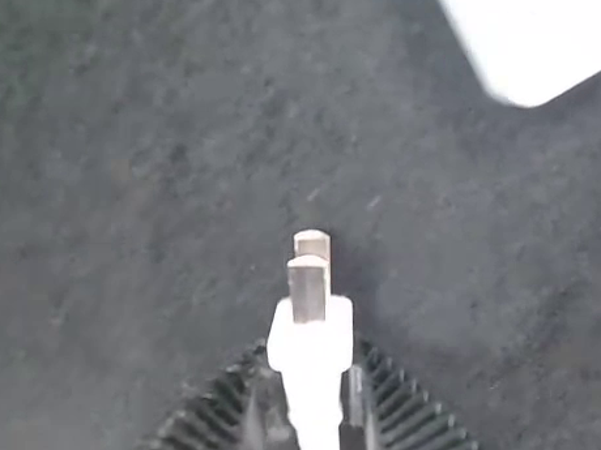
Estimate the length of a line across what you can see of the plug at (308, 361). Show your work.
Real size ≈ 1.6 cm
Endpoints: (269, 360), (352, 364)
Apparent size = sqrt((352 - 269)^2 + (364 - 360)^2) = 83 px
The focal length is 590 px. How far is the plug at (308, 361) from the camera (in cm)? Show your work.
Distance from the camera = focal length * real size / apparent size = 590 * 1.6 / 83 = 11.4 cm
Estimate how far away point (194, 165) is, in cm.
10.7
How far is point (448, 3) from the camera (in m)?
0.099
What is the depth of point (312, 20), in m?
0.099
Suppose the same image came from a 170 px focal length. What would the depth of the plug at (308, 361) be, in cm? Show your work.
Distance from the camera = focal length * real size / apparent size = 170 * 1.6 / 83 = 3.3 cm
